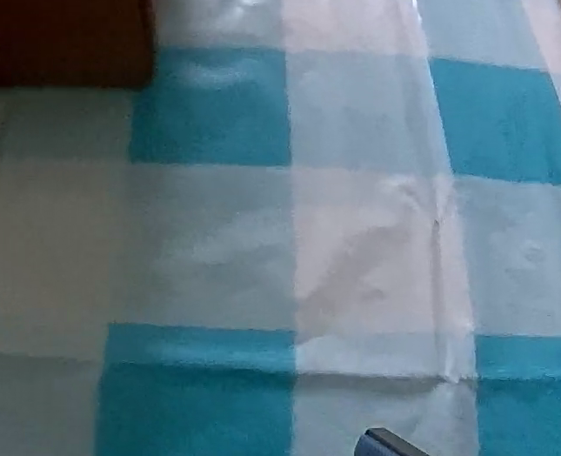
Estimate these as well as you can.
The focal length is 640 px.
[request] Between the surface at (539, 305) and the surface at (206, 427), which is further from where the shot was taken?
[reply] The surface at (539, 305)
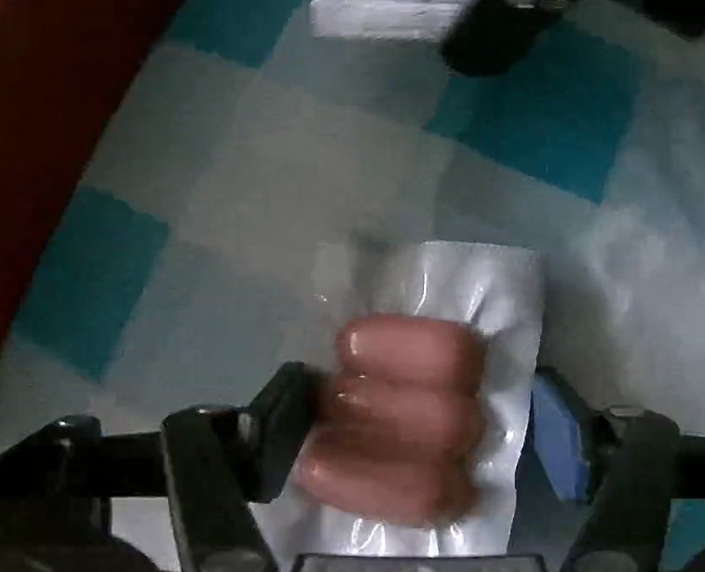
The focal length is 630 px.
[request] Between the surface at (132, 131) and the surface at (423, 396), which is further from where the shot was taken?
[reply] The surface at (132, 131)
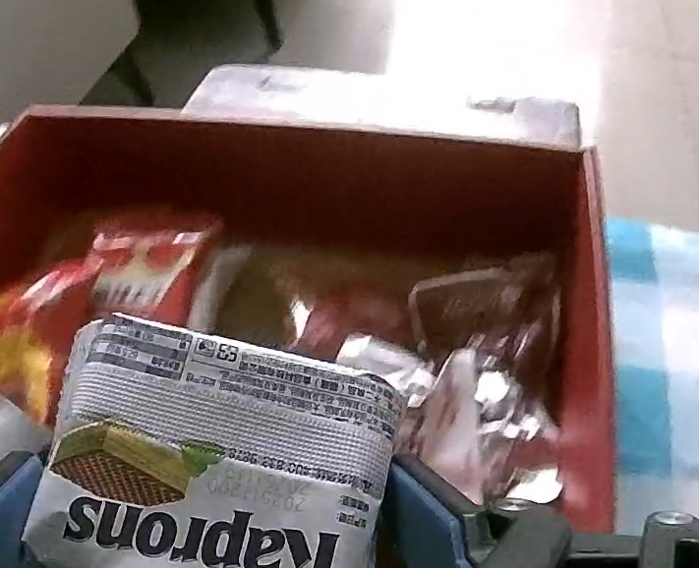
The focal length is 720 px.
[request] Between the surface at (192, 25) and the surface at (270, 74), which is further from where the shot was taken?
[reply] The surface at (192, 25)
